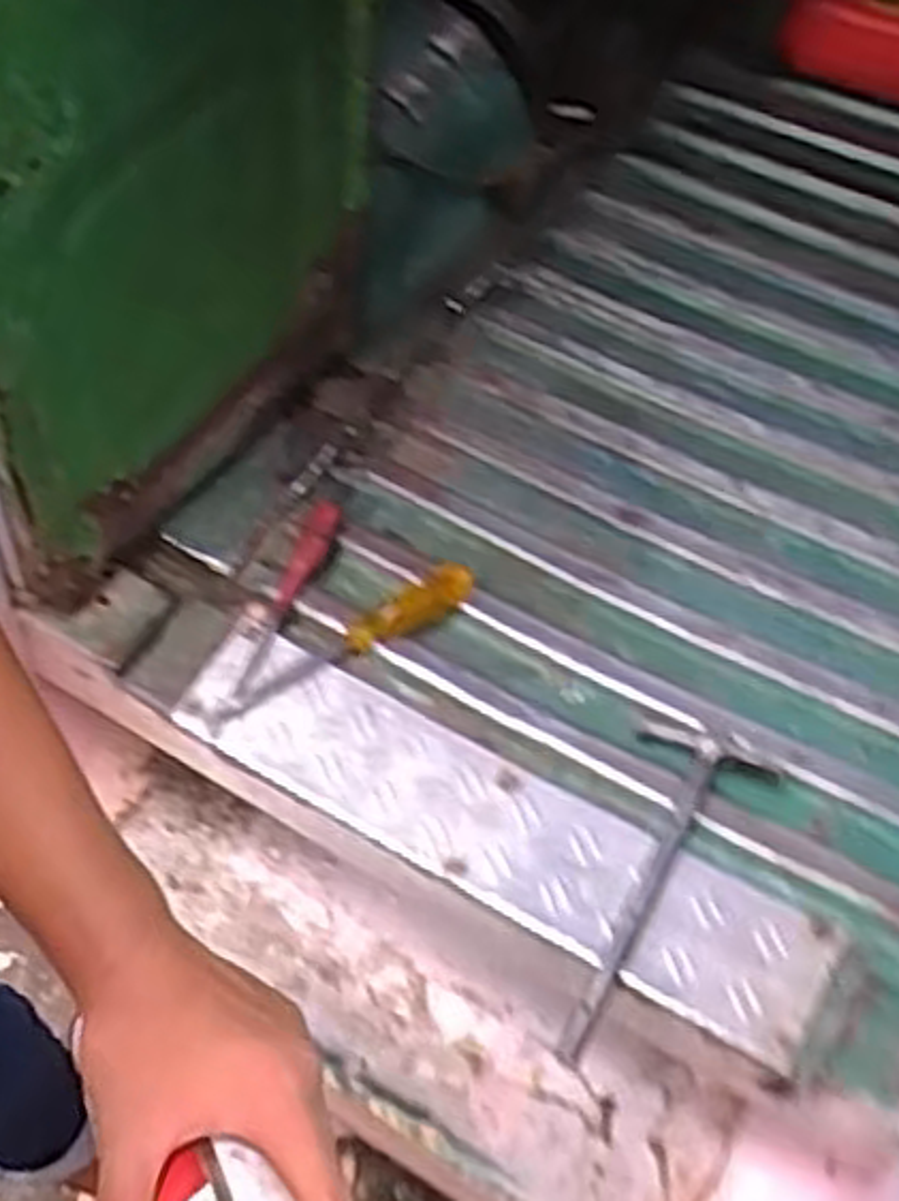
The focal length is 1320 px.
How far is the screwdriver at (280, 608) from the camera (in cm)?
100.5
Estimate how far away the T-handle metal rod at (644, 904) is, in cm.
86.3
